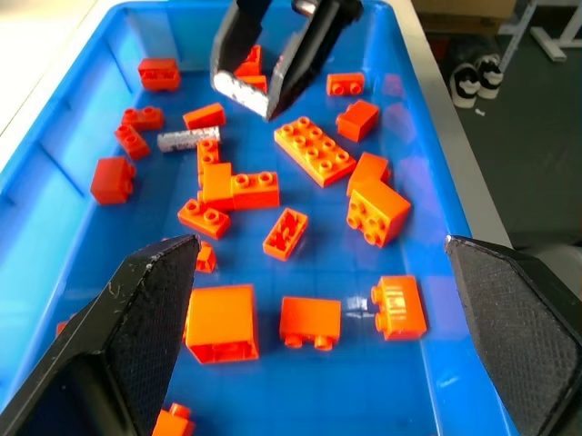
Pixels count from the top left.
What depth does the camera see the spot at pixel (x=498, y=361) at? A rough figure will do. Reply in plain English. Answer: The depth of the spot at pixel (x=498, y=361) is 0.07 m.
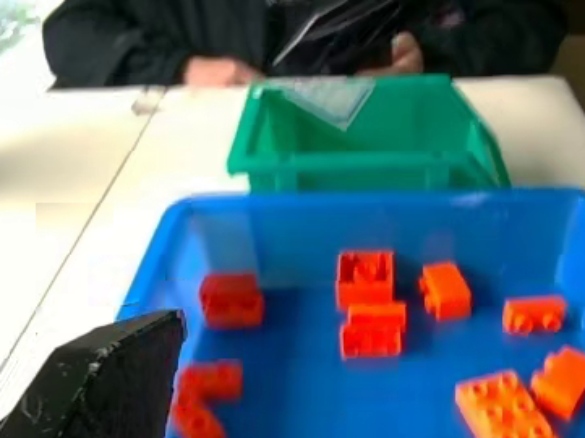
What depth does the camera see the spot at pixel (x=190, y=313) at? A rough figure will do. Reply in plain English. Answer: The depth of the spot at pixel (x=190, y=313) is 0.34 m.
